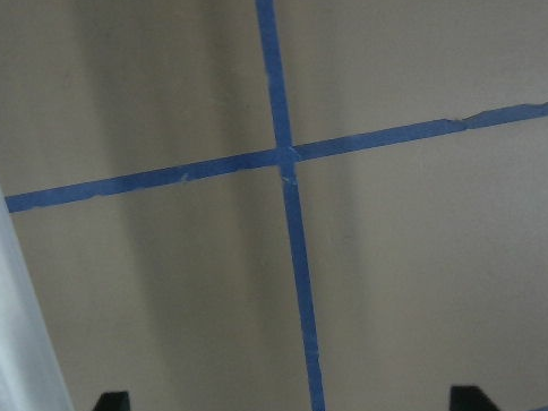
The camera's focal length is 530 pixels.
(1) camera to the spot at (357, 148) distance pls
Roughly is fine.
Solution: 0.33 meters
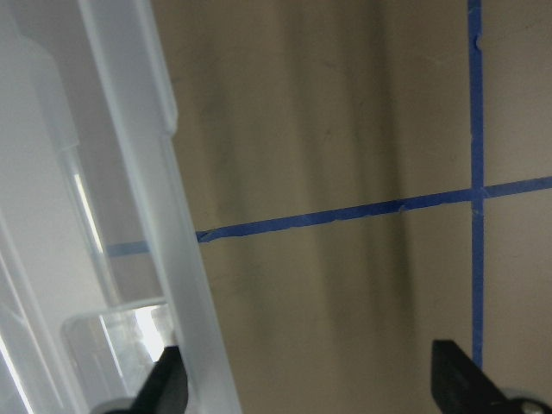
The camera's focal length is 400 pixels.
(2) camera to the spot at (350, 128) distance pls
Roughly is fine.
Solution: 0.30 meters
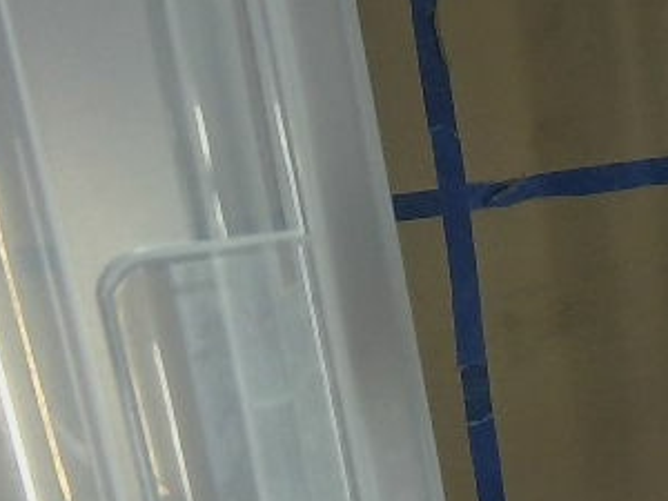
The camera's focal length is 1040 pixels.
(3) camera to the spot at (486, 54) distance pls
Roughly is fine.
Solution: 0.35 meters
